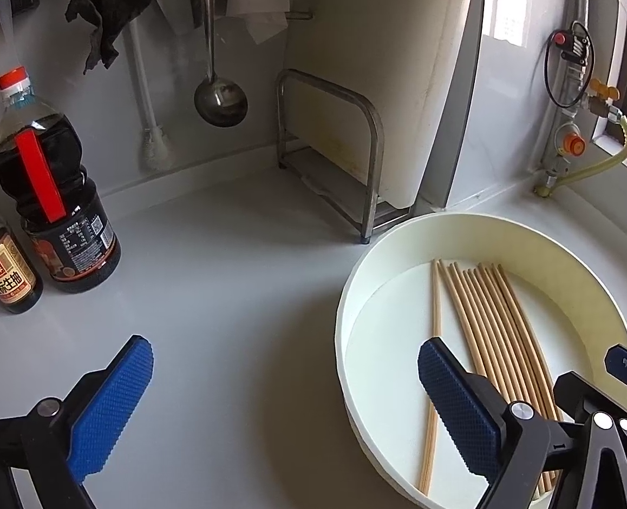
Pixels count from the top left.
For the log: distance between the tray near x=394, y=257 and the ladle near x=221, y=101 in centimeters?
About 26.5 cm
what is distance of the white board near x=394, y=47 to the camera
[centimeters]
About 26.2 cm
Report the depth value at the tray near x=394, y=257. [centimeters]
About 30.4 cm
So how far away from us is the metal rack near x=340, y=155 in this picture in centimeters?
About 37.6 cm
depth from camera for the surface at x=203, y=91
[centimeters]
About 34.1 cm
